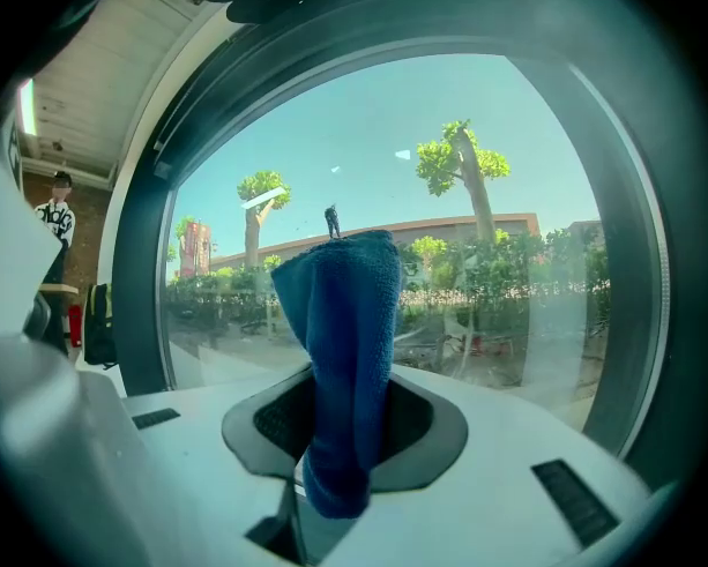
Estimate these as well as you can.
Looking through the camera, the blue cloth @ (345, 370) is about 6 cm away.
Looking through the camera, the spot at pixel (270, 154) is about 23 cm away.
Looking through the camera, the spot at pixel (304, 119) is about 21 cm away.
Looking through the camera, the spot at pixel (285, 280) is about 7 cm away.
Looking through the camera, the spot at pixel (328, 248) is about 6 cm away.
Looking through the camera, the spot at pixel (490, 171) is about 16 cm away.
